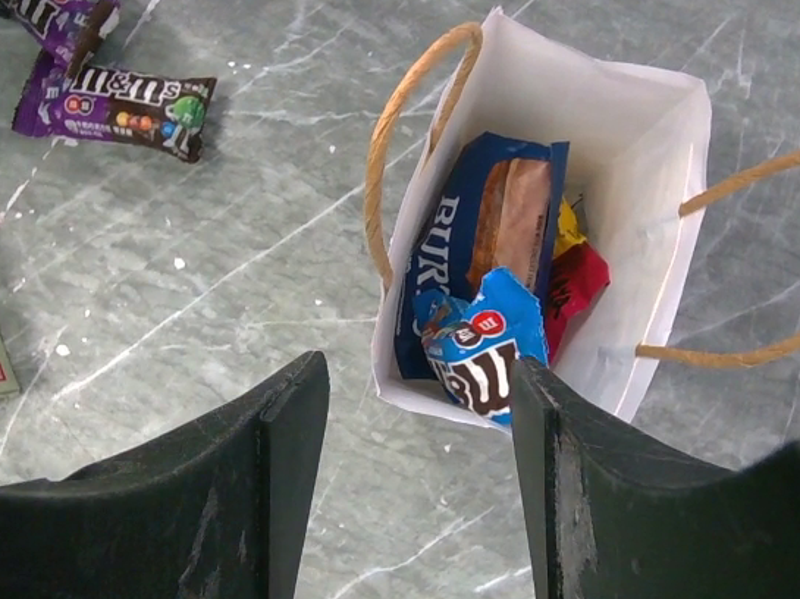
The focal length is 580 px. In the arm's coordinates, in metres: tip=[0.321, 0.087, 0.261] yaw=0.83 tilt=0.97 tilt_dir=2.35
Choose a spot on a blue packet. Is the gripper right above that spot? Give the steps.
Blue packet: at (474, 341)
Going straight down, the gripper lands at: (414, 350)
Error right in the image ≈ 0.021 m
Error up in the image ≈ 0.005 m
Image right, in the arm's axes = (cos(yaw), sin(yaw)) = (cos(0.83), sin(0.83)) = (0.675, 0.738)
Image up, in the arm's axes = (-sin(yaw), cos(yaw)) = (-0.738, 0.675)
Move = error right × image right + error up × image up = 0.021 × (0.675, 0.738) + 0.005 × (-0.738, 0.675) = (0.010, 0.019) m
New position = tip + move = (0.321, 0.087) + (0.010, 0.019) = (0.331, 0.106) m
Length of the move = √(0.010² + 0.019²) = 0.021 m
Lined up (within 0.02 m)? 0.021 ≥ 0.02, so no
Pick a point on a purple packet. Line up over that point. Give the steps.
Purple packet: at (109, 103)
Going straight down, the gripper lands at: (414, 350)
Error right in the image ≈ -0.199 m
Error up in the image ≈ 0.158 m
Image right, in the arm's axes = (cos(yaw), sin(yaw)) = (cos(0.83), sin(0.83)) = (0.675, 0.738)
Image up, in the arm's axes = (-sin(yaw), cos(yaw)) = (-0.738, 0.675)
Move = error right × image right + error up × image up = -0.199 × (0.675, 0.738) + 0.158 × (-0.738, 0.675) = (-0.251, -0.040) m
New position = tip + move = (0.321, 0.087) + (-0.251, -0.040) = (0.070, 0.047) m
Length of the move = √((-0.251)² + (-0.040)²) = 0.254 m
Lined up before the move (within 0.02 m)? 0.254 ≥ 0.02, so no
